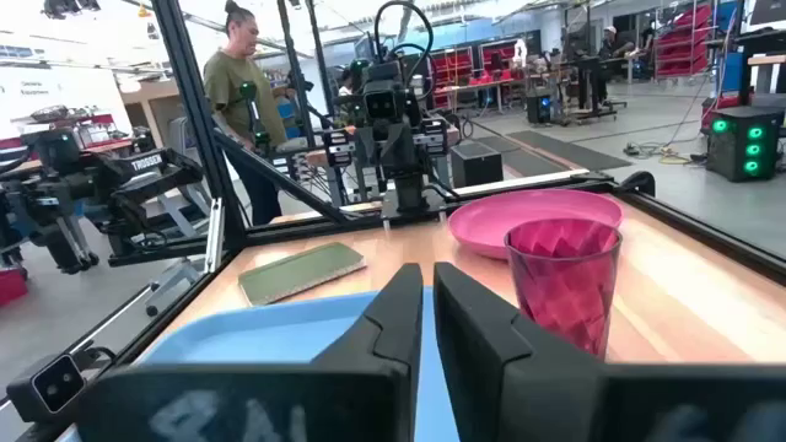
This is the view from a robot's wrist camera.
For the next grasp on the dark-red cup, shift left or shift right?

Right.

The dark-red cup: how far in front of the fingers, along the direction the hand points?

6.3 inches.

